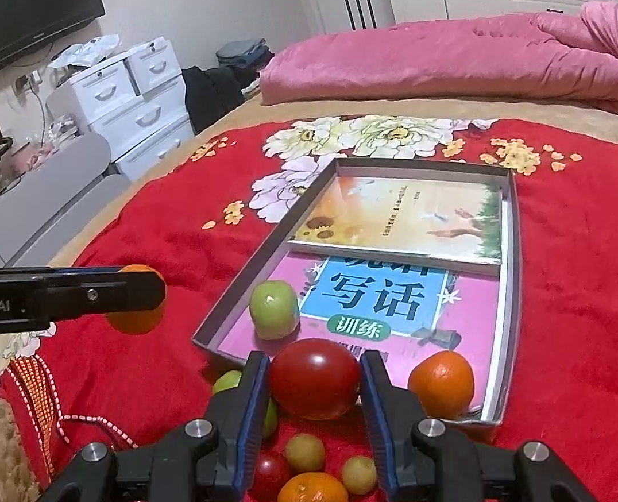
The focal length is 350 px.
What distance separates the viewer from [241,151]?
59.2cm

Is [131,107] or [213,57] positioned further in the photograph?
[213,57]

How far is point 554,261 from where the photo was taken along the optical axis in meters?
0.255

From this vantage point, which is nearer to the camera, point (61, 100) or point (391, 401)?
point (391, 401)

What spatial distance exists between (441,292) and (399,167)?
196mm

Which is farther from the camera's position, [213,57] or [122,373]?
[213,57]

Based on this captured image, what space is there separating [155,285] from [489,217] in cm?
30.4

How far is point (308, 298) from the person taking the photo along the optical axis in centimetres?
30.3

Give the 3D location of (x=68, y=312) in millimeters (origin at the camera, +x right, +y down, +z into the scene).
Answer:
(-95, 23, 114)

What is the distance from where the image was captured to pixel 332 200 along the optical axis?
1.323 feet

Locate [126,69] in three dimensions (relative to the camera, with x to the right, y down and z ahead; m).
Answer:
(-0.782, -0.787, 1.225)

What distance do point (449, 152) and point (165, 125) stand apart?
139.4 cm

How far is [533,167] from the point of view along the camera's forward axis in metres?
0.360

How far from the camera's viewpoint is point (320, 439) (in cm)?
20.6

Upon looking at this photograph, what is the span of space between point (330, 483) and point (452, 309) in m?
0.159

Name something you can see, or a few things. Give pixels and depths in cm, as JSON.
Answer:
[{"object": "red tomato", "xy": [314, 378], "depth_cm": 10.3}, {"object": "green apple", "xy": [273, 310], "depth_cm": 25.7}, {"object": "pink workbook", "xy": [378, 304], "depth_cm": 27.8}, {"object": "small tomato", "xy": [270, 473], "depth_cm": 18.3}, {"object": "small orange", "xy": [441, 383], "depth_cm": 17.6}, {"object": "sunflower-cover book", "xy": [407, 218], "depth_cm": 34.6}]

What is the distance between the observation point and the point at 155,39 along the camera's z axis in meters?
1.298

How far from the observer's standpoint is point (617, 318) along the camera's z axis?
193 millimetres
